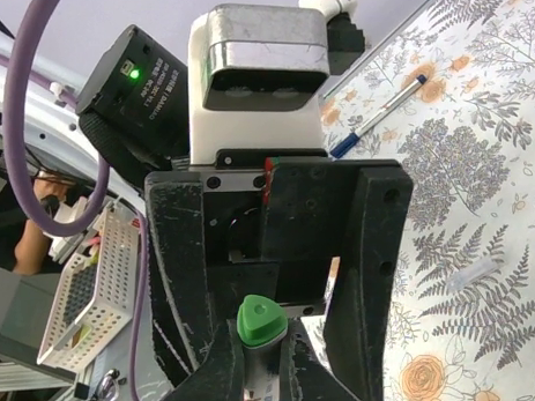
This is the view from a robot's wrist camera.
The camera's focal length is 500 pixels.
from the fingertips, is the green cap at 262,320 under 0.01 metres away

no

